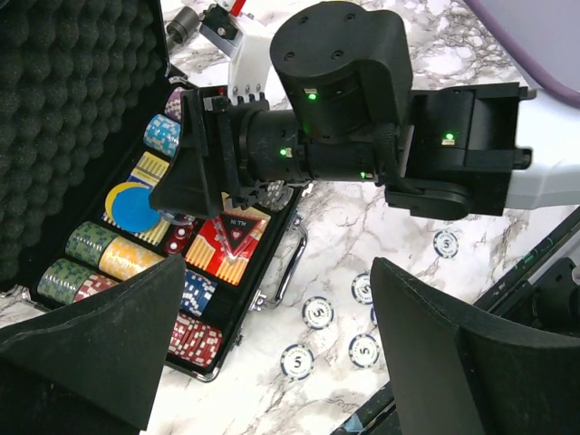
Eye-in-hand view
| the case @ (87, 72) z-depth | 0.297 meters. |
| forward end effector travel left to the blue disc @ (133, 215) | 0.164 meters. |
| the case @ (87, 72) side relative to gripper (left/right) | Left. |
| left/right shift for the blue disc @ (133, 215) | Left: 0.162 meters. |
